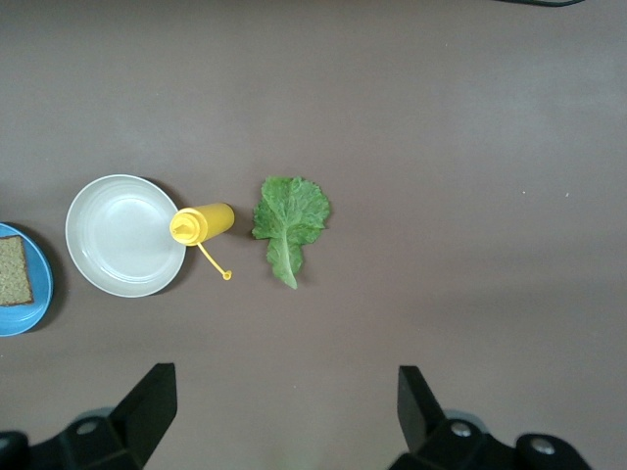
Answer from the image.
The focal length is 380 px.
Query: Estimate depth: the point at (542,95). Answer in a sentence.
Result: The estimated depth of the point at (542,95) from the camera is 551 mm.
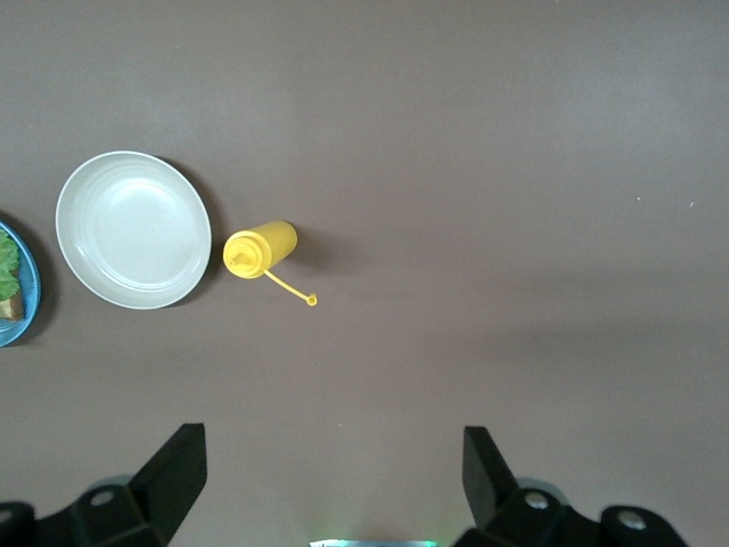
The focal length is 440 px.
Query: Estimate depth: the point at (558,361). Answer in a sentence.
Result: The estimated depth of the point at (558,361) from the camera is 584 mm.
